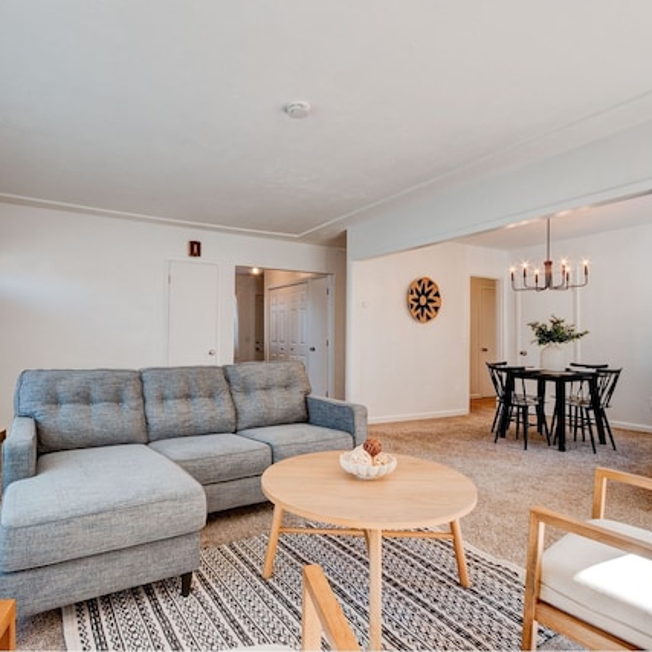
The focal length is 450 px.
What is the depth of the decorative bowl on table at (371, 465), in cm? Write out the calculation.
Edges: (339, 457), (394, 471)
Real span ≈ 24.3 cm
Apparent span = sqrt((394 - 339)^2 + (471 - 457)^2) = 57 px
Distance = focal length * real span / apparent span = 450 * 24.3 / 57 = 191.8 cm
